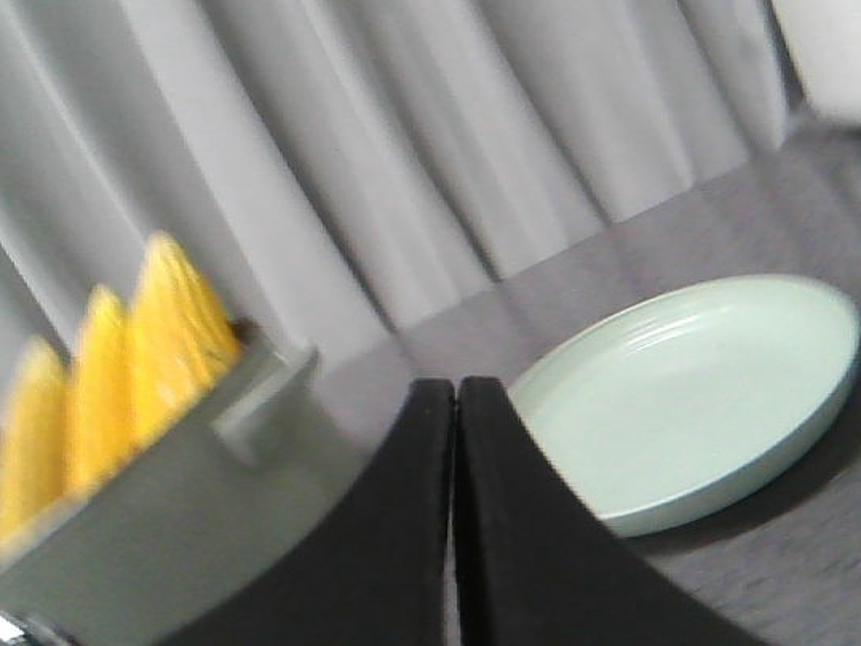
1. If the corn were slid straight up to the top edge of the photo, would it still be in the right half?
[a] no
[b] yes
a
2. Relative to the corn, is a rightward gripper move in the camera view a move toward or away from it?
[a] away from
[b] toward
a
3. Which half of the photo could you skip when looking for the green plate seen at (674,406), right or left?
[a] left
[b] right
a
